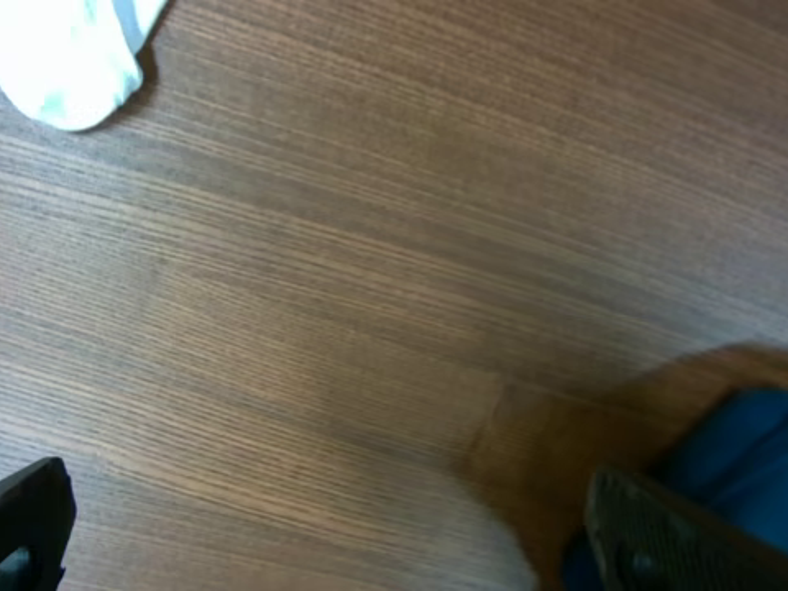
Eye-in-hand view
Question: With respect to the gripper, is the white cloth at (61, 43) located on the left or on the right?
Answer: Left

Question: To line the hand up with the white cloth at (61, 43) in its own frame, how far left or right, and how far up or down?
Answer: 10.1 centimeters left, 7.0 centimeters up

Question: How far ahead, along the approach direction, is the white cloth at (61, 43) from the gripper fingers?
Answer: 14.6 centimeters

